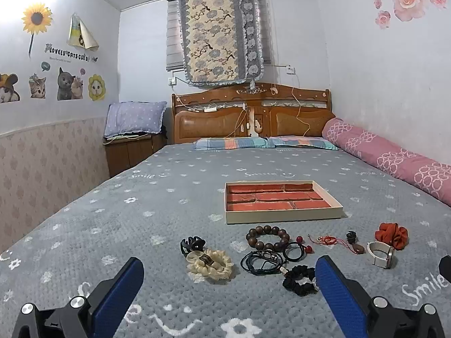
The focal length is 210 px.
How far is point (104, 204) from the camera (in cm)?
66.2
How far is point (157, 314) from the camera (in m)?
0.26
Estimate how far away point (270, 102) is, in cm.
207.6
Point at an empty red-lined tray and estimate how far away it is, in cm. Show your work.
Location: (282, 202)
Endpoints: (224, 203), (334, 197)
Size in the image = sqrt((334 - 224)^2 + (203 - 197)^2) = 110 px
Physical size ≈ 34.8 cm
Depth = focal length * physical size / size in the image = 210 * 34.8 / 110 = 66.4 cm
